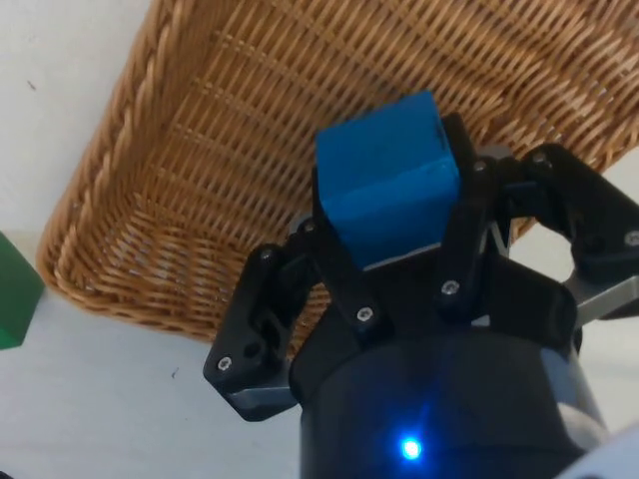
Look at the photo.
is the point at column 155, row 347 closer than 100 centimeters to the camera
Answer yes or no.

yes

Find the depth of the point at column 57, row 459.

Maybe 56.2 centimeters.

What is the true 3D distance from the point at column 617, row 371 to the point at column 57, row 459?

49.0 centimeters

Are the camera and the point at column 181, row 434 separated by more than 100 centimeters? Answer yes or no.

no

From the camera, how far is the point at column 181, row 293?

That's 33.2 centimeters.

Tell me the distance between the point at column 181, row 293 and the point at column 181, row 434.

Close to 25.0 centimeters.

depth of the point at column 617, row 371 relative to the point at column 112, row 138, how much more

The point at column 617, row 371 is farther by 24.0 centimeters.

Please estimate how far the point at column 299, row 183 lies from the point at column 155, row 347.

Just about 19.7 centimeters.

